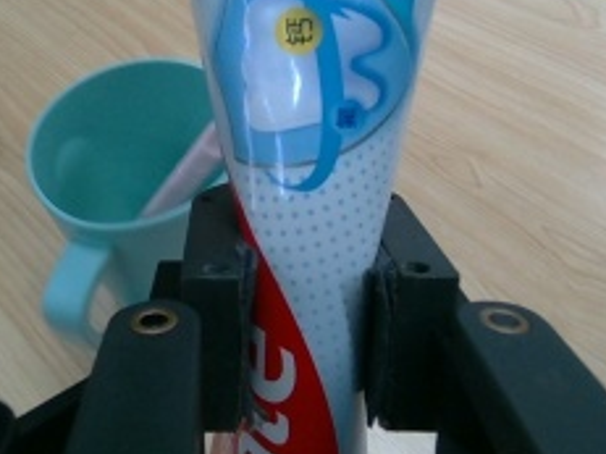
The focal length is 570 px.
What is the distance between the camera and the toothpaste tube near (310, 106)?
Close to 0.07 m.
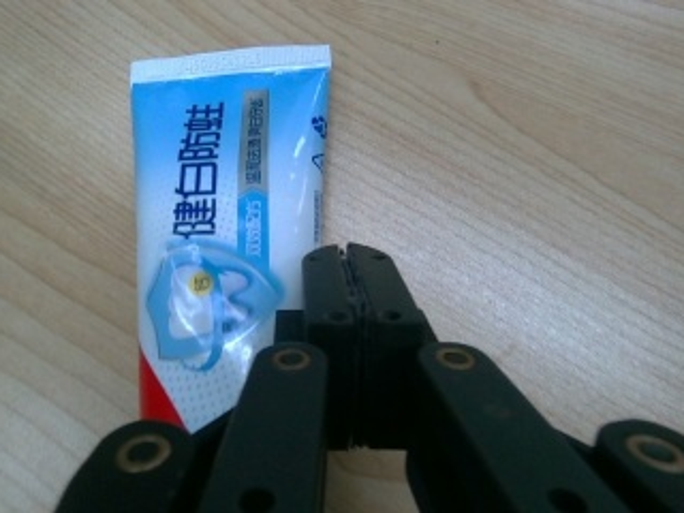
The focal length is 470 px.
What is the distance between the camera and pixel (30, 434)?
Close to 0.12 m.
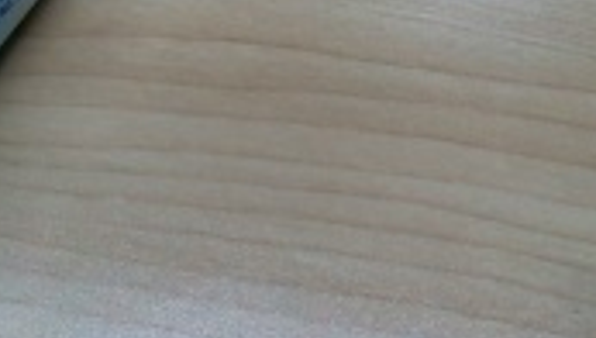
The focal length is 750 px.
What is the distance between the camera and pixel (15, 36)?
Close to 0.14 m.
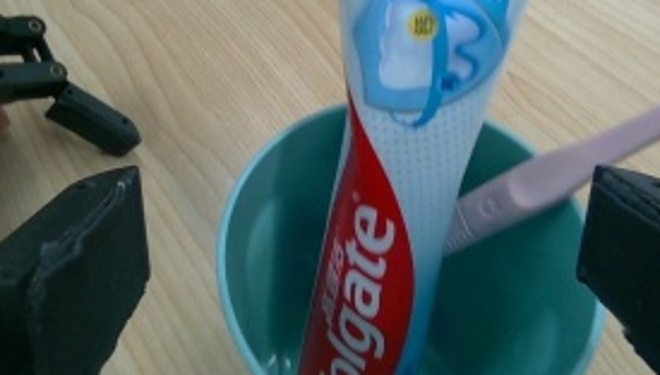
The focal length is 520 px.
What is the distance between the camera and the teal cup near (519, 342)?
Close to 0.15 m.
